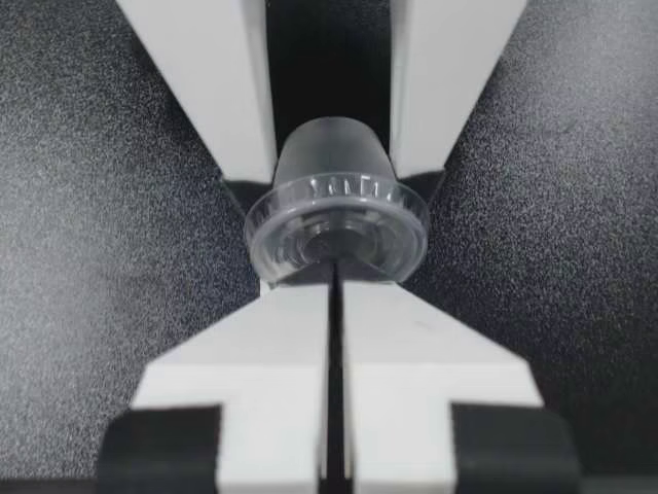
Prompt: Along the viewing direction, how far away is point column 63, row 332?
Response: 180 mm

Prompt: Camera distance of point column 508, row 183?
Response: 190 mm

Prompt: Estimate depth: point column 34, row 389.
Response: 177 mm

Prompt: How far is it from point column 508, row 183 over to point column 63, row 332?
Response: 132 mm

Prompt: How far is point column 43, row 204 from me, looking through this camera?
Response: 188 mm

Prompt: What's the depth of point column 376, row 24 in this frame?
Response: 200 mm

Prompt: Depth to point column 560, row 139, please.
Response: 192 mm

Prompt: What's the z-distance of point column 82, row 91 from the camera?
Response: 195 mm

